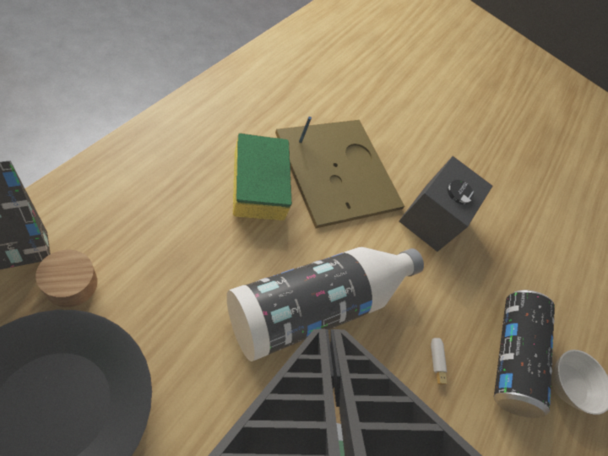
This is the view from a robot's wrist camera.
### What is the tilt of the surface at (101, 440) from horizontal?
26°

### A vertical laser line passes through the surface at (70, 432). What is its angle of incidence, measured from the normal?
0°

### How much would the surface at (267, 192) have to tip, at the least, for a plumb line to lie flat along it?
90°

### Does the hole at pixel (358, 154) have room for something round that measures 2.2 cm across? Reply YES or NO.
YES

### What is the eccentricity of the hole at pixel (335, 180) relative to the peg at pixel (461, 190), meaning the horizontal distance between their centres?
14.1 cm

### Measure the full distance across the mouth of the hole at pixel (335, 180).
1.7 cm

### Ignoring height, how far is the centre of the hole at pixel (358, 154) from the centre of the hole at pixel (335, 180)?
6.1 cm

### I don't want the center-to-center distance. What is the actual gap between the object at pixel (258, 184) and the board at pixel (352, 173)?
0.5 cm

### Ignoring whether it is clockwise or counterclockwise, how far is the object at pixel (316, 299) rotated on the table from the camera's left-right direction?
25°

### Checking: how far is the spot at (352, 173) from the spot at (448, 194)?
12.7 cm

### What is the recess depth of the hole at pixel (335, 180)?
0.3 cm

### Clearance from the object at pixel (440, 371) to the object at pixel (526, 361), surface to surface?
5.2 cm

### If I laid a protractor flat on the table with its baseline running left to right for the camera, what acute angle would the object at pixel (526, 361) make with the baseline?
68°

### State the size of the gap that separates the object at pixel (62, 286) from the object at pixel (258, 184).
15.7 cm

